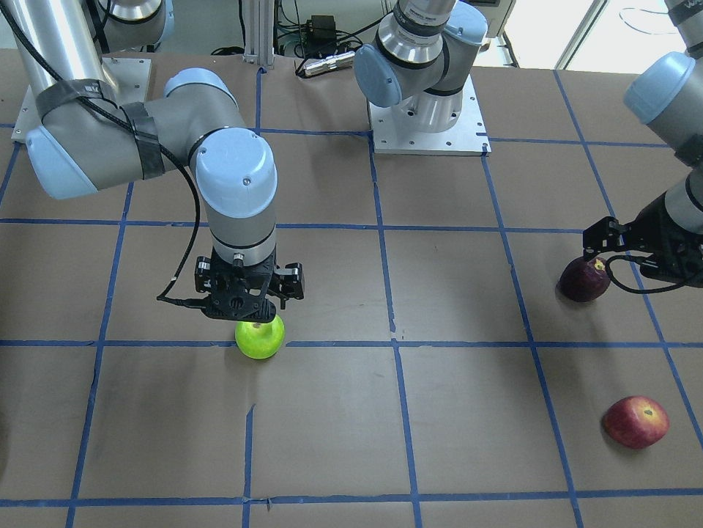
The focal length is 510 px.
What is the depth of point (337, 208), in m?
1.00
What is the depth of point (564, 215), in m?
1.02
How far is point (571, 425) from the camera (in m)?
0.81
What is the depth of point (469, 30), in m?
0.91
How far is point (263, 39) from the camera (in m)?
1.14
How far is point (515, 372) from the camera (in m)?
0.85
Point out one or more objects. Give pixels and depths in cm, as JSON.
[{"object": "aluminium frame post", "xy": [258, 14], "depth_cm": 108.8}]
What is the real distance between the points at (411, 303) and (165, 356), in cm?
43.2
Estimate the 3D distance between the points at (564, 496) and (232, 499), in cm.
49.0
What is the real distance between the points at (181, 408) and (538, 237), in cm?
73.1
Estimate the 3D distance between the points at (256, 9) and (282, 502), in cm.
95.1
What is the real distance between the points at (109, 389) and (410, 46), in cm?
73.9
